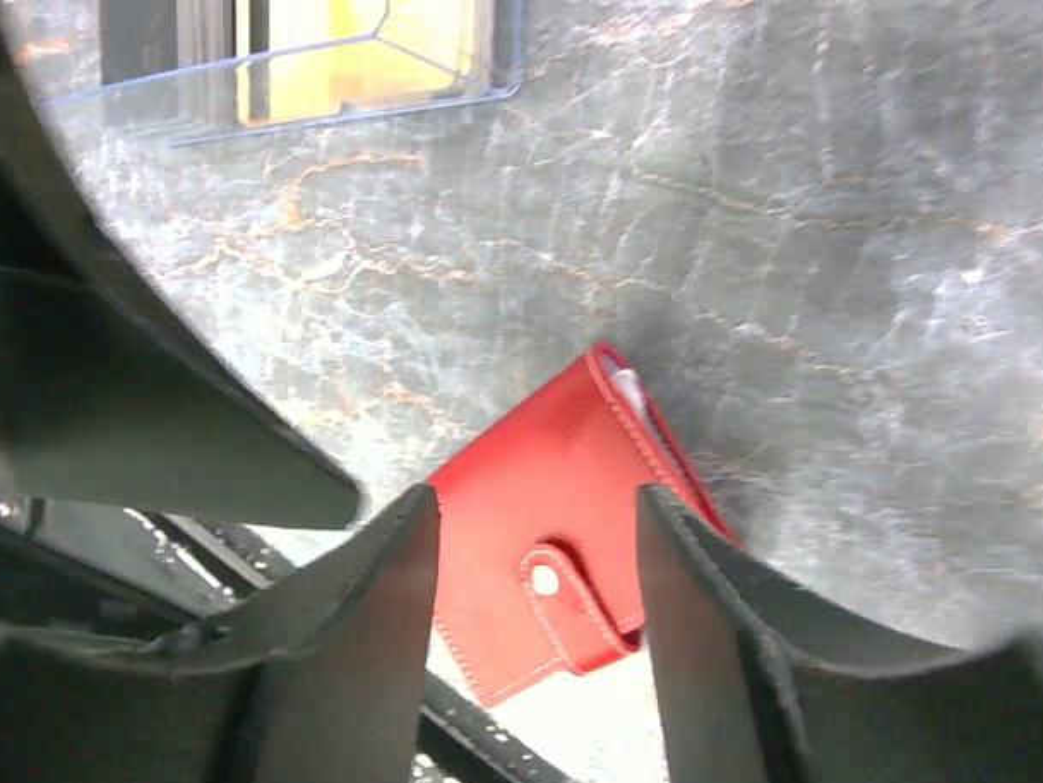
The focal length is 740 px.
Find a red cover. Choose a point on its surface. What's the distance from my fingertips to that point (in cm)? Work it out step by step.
Where the fingertips would meet: at (538, 499), depth ≈ 14.9 cm
Red cover: at (540, 609), depth ≈ 22.5 cm
Forward = object depth - fingertip depth = 22.5 - 14.9 = 7.6 cm
Right of the fingertips ≈ 0.0 cm
Down from the fingertips ≈ 4.2 cm
Total distance = √(forward² + right² + down²) = √(7.6² + 0.0² + 4.2²) = 8.7 cm
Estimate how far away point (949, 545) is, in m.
0.184
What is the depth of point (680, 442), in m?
0.218
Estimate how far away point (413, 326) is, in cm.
26.6
